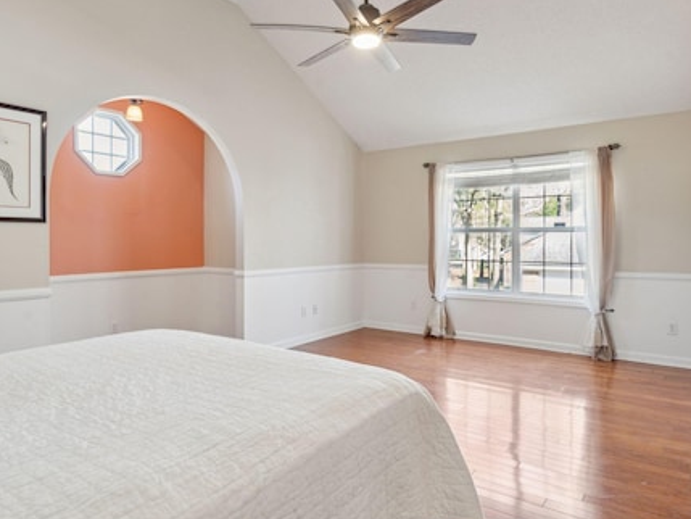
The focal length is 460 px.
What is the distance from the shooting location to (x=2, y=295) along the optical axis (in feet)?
9.26

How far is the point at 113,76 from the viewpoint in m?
3.32

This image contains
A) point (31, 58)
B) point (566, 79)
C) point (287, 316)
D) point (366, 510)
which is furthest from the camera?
point (287, 316)

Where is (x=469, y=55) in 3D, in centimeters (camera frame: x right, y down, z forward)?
(114, -188, 416)

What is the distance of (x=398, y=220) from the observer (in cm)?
592

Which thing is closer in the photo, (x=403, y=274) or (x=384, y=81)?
(x=384, y=81)

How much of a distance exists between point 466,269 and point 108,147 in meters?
4.18

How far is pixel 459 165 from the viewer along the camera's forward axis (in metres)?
5.39

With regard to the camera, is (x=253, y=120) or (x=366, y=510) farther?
(x=253, y=120)

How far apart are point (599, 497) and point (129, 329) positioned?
13.8 ft

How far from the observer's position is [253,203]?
4.52m

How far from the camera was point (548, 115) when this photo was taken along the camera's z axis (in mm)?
4705

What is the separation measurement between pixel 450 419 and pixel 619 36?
10.8 feet

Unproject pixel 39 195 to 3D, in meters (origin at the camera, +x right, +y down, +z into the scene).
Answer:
(-1.99, -0.42, 2.97)

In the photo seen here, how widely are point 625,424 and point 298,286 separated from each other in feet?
10.6

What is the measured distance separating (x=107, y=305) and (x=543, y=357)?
434 cm

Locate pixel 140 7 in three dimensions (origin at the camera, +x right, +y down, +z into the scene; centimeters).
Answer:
(-157, -194, 345)

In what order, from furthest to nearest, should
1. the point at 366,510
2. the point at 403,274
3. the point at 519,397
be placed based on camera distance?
the point at 403,274
the point at 519,397
the point at 366,510

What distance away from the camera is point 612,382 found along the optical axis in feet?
12.7

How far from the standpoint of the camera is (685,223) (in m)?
4.23

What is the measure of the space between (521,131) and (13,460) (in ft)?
16.8

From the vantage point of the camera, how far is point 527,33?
150 inches
